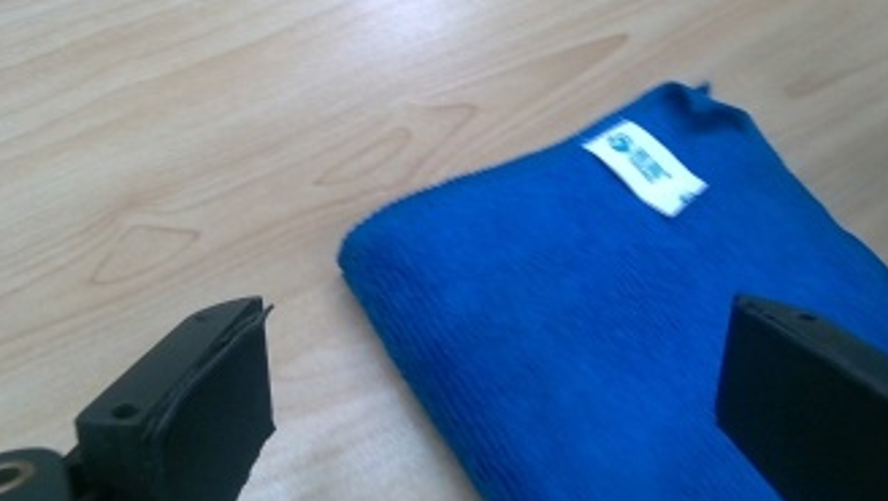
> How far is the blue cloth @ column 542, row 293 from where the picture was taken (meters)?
0.166
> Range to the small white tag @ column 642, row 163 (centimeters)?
18.6
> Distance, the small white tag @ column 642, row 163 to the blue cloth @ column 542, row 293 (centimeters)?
5.8
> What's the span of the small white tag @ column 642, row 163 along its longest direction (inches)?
1.3
